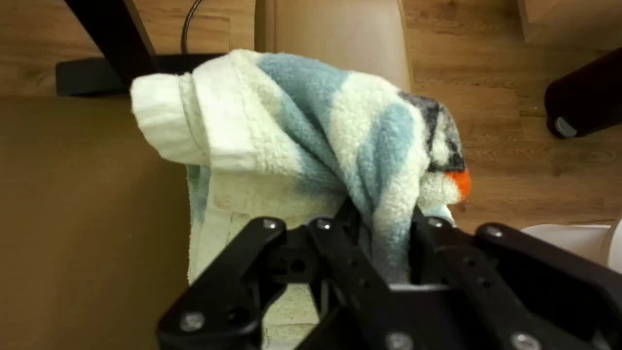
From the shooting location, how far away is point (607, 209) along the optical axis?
1.11 metres

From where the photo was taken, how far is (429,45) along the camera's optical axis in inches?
42.47

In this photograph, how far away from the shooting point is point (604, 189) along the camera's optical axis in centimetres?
112.7

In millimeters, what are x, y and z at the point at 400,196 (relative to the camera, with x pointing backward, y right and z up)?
(-134, 33, -8)

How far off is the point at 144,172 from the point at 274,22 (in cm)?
24.9

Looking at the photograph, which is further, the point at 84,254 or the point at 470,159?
the point at 470,159

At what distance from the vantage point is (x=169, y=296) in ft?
1.24

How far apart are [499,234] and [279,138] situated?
9.0cm

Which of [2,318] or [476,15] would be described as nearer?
[2,318]

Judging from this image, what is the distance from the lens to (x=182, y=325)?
0.08m

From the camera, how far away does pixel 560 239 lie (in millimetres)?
872

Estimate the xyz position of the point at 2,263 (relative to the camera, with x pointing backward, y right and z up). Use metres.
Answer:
(-0.359, -0.312, -0.088)

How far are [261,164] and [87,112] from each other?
36.1 cm

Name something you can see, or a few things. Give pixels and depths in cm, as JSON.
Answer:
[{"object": "dark stand", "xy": [112, 44], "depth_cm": 63.2}, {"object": "sofa seat", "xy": [73, 219], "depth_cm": 37.5}, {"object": "towel", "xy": [301, 127], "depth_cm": 15.1}, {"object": "dark cylinder", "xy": [585, 97], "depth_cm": 102.4}]

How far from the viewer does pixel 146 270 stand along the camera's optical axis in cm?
37.6

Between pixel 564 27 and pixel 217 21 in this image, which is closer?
pixel 217 21

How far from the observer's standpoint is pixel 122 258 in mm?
374

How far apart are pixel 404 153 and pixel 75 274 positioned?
14.79 inches
